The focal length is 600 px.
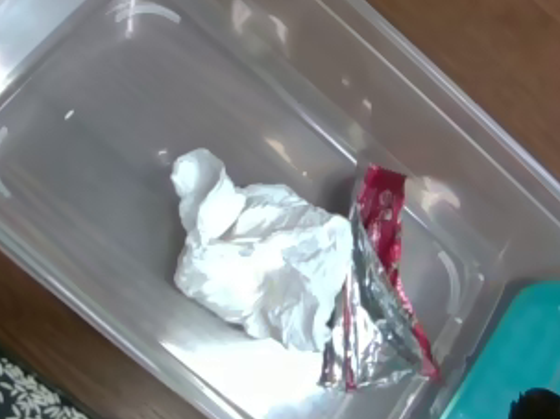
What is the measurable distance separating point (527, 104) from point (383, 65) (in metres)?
0.182

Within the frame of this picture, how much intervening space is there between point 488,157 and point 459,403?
161 mm

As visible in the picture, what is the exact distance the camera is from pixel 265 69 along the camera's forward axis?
36.8 cm

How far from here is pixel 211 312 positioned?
1.111 feet

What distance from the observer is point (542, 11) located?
45.6 centimetres

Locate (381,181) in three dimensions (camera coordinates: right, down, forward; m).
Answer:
(0.056, -0.016, 0.341)

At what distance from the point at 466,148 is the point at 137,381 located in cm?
21.3

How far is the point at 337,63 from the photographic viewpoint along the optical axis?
1.072ft

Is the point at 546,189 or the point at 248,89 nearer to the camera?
the point at 546,189

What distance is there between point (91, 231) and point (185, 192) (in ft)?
0.208

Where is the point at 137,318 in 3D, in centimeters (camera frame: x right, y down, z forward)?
(-7.9, 6.0, 32.6)

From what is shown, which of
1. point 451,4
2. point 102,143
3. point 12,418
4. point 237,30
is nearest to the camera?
point 12,418

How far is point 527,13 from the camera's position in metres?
0.452

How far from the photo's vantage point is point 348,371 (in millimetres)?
348

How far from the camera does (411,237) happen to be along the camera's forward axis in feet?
1.261

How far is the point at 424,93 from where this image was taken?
0.303 metres

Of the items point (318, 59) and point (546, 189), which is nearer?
point (546, 189)

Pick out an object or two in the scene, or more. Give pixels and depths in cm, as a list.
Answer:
- tissue (252, 253): 31.2 cm
